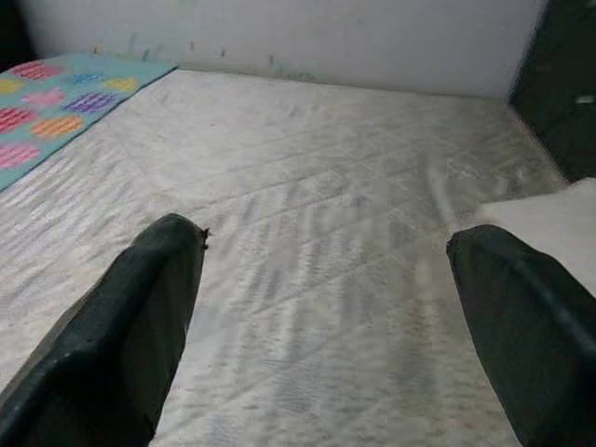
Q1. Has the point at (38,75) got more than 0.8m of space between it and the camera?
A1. yes

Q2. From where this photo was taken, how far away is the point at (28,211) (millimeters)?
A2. 744mm

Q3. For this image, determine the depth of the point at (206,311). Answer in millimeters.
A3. 572mm

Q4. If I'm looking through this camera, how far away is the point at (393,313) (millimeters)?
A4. 588mm

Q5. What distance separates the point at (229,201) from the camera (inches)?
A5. 31.2in

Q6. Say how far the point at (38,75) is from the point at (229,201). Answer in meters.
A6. 0.988m

